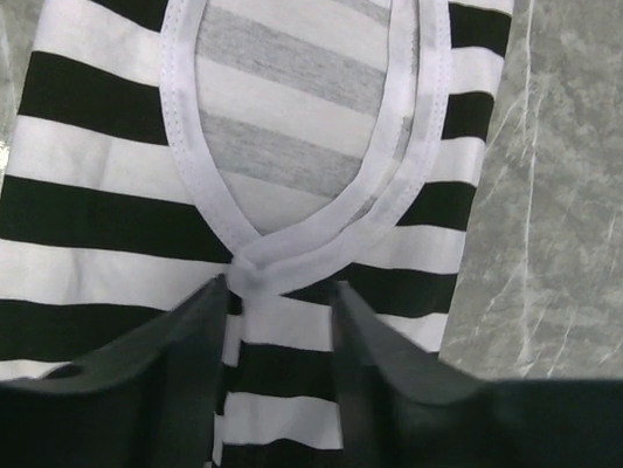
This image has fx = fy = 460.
**So is pixel (158, 211) further from the camera than 10 centimetres, would you say?**
Yes.

**Based on this photo, what's the distance between pixel (265, 256) and pixel (76, 18)?**
Approx. 10.3 centimetres.

**Work out how far pixel (513, 268) is from the camera's viewpoint.**
Approx. 23.7 centimetres.

**Tell me the distance from the viewpoint to pixel (265, 256).**
Approx. 17.7 centimetres.

**Depth of pixel (156, 308) from the viewer?**
Approx. 16.3 centimetres.

